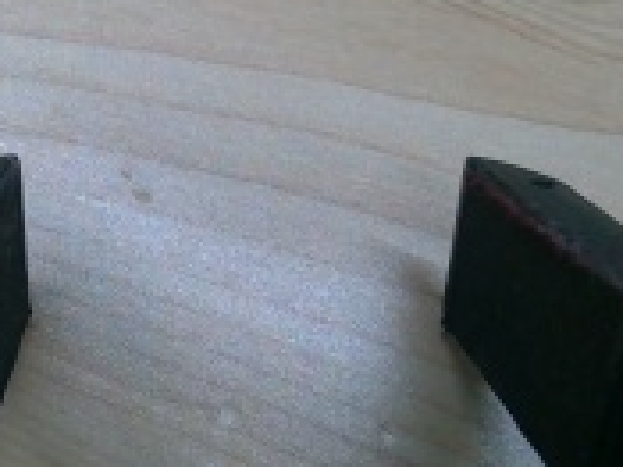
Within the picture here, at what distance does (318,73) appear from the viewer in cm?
12.8

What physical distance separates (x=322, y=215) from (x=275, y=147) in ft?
0.044

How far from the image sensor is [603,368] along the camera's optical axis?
0.237ft

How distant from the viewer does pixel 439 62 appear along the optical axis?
5.24 inches

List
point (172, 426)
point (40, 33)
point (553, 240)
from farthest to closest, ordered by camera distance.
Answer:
point (40, 33) → point (172, 426) → point (553, 240)

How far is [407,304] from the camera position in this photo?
0.112 metres

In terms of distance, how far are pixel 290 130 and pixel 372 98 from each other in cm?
1.5

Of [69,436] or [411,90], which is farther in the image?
[411,90]

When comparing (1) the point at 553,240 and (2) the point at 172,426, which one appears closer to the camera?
(1) the point at 553,240

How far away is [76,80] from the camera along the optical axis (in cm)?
12.0

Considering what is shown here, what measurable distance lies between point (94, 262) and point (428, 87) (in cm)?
6.2

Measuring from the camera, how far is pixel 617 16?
144mm

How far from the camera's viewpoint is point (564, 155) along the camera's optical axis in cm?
12.8

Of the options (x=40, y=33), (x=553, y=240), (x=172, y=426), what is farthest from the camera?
(x=40, y=33)

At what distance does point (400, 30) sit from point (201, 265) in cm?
5.6

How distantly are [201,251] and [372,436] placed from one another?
0.111ft

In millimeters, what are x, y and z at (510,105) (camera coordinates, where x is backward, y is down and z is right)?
(-131, -21, 31)

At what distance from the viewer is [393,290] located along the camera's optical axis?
113 millimetres

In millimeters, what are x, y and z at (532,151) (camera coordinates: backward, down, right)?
(-128, -13, 34)

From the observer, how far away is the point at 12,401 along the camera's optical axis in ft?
0.317

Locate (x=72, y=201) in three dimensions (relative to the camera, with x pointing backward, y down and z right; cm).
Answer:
(-11.0, -0.5, -3.6)

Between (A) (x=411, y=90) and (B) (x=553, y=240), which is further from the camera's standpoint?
(A) (x=411, y=90)
